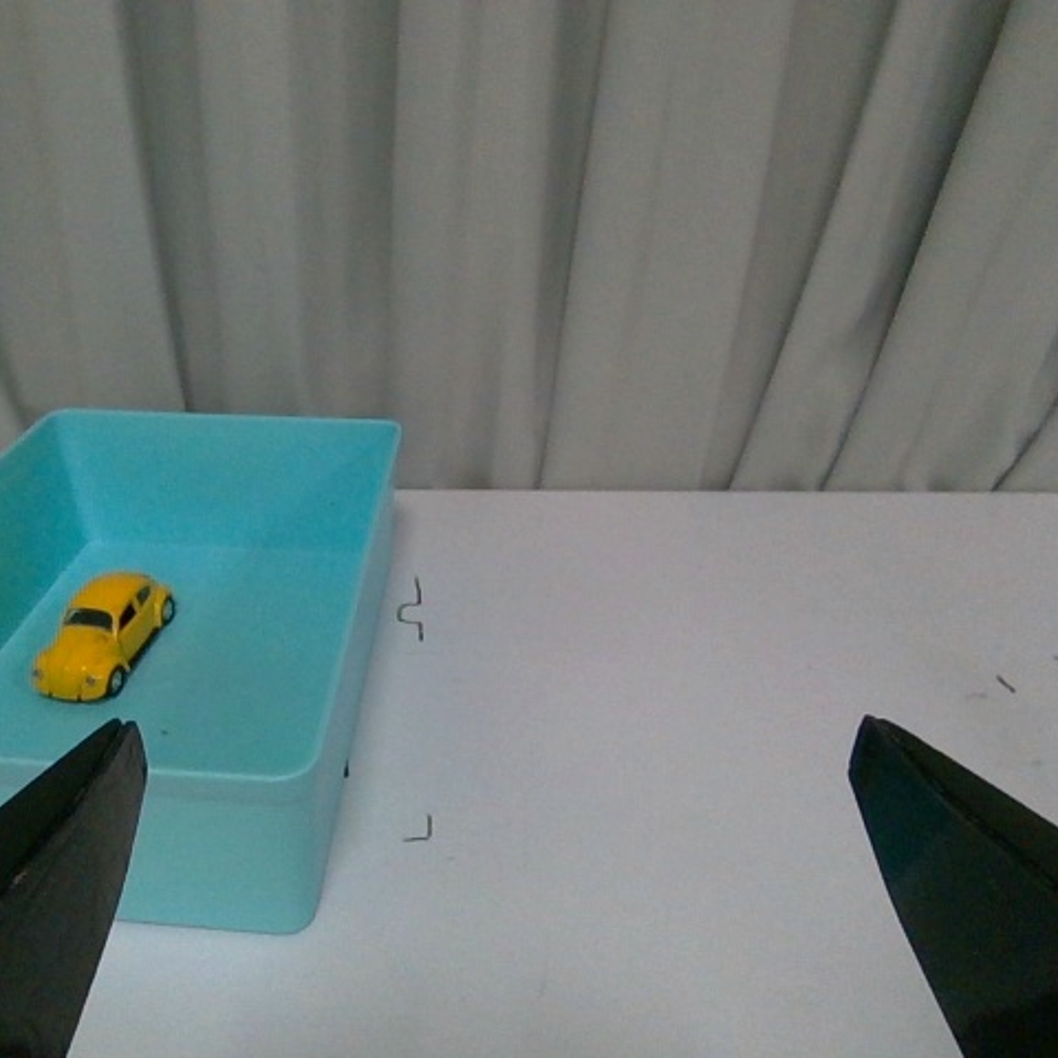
<question>What does the yellow toy car measure across?</question>
<answer>4.6 centimetres.</answer>
<question>Compute the real length of the yellow toy car.</question>
<answer>8.4 centimetres.</answer>
<question>What's the depth of the yellow toy car in this frame?</question>
<answer>48.3 centimetres.</answer>
